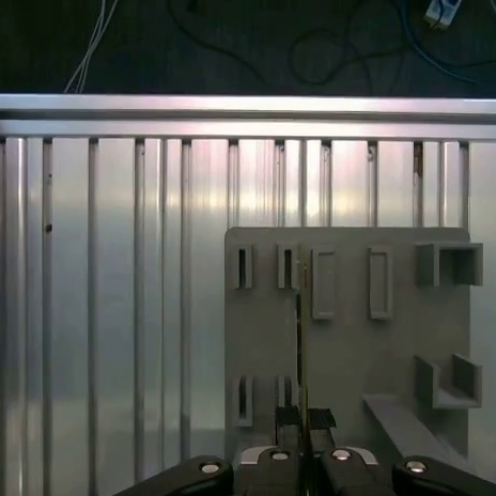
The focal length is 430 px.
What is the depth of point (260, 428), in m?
0.35
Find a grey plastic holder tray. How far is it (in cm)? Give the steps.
Location: (388, 326)
Edges: (226, 342), (468, 342)
Apparent size = 468 - 226 = 242 px
True size ≈ 20.5 cm
Depth = focal length * true size / apparent size = 430 * 20.5 / 242 = 36.4 cm
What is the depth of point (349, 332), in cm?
35.4
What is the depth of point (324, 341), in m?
0.35
